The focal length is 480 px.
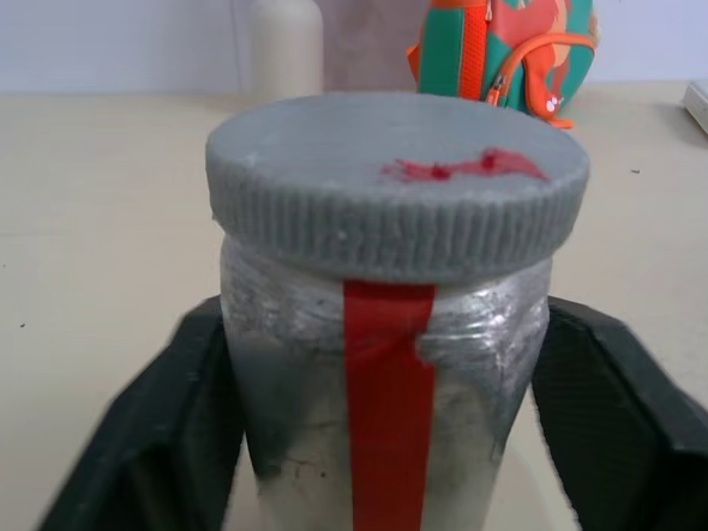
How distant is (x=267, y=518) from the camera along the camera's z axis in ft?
0.274

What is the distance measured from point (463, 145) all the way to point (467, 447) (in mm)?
43

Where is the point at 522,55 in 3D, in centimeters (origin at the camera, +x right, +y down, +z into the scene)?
(14.9, -18.6, 41.8)

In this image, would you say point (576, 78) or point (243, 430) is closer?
point (243, 430)

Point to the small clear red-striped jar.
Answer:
(389, 404)

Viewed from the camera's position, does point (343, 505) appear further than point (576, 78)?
No

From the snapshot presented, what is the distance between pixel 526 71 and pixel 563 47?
0.053 m

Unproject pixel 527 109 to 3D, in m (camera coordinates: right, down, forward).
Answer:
(0.165, -0.149, 0.449)

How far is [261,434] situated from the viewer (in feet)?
0.235

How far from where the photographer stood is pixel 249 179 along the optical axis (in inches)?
2.20

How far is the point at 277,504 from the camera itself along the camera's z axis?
0.078m

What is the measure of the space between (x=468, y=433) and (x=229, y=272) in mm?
40

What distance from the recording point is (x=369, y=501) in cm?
6.9

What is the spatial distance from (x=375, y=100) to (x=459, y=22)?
0.365 metres

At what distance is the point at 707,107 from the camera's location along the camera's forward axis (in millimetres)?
462

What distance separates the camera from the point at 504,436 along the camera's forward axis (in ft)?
0.235

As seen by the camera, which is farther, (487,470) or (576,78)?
(576,78)

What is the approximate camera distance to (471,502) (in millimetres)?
74
